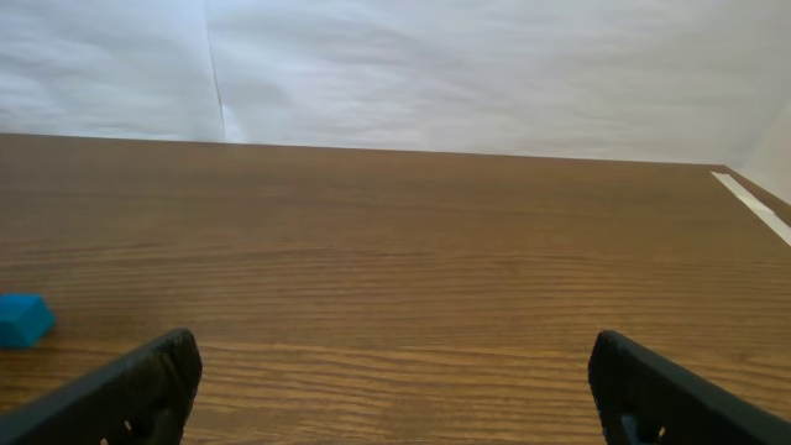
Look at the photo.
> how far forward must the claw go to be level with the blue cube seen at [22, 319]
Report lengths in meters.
0.143m.
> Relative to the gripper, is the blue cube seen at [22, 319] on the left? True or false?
True.
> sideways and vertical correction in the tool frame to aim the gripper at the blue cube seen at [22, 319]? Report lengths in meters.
Left: 0.268m, then down: 0.121m.
